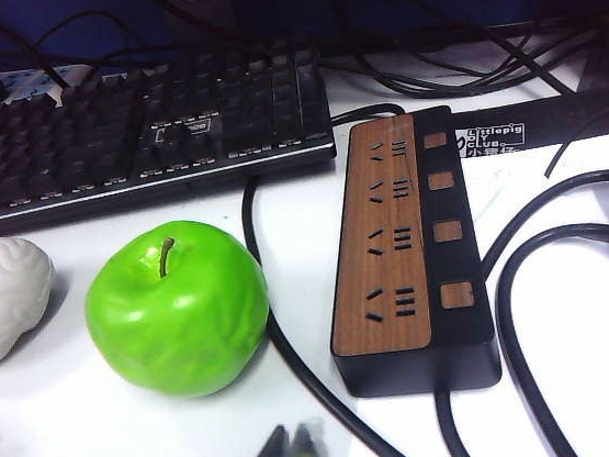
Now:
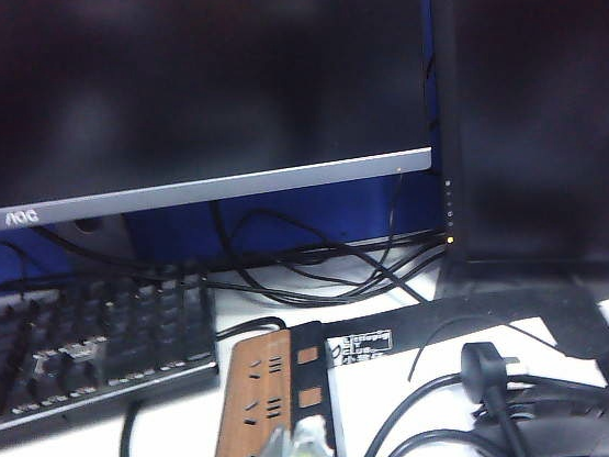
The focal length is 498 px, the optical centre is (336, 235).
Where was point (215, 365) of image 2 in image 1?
[332, 147]
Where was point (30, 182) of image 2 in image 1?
out of view
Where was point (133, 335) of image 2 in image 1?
[247, 110]
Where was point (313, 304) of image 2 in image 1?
[433, 95]
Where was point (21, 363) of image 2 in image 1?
[140, 132]
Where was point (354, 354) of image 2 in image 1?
[481, 147]
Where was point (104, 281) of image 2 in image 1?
[212, 54]
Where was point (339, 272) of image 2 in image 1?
[463, 62]
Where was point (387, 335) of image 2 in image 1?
[520, 129]
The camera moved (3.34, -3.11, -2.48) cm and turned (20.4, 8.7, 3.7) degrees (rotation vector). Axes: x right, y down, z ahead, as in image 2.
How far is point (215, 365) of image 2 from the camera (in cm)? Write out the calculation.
Same point in image 1: (332, 147)
Lens distortion: small
Without the rotation = (332, 147) rotated by (-20.4, -8.7, -3.7) degrees = (255, 329)
Disparity in x = 255 - 215 = 40 px
Pixels from centre = 255 - 336 = -81 px
Depth = (focal length * move right - pixels from centre * move ahead) / disparity = (498 * 3.34 - (-81) * (-2.48)) / 40 = (1663.32 - 200.88) / 40 = 1462.44 / 40 = 36.6 cm
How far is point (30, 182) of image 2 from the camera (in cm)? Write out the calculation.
Same point in image 1: out of view, so can't triangulate
Depth by eye: about 36.5 cm
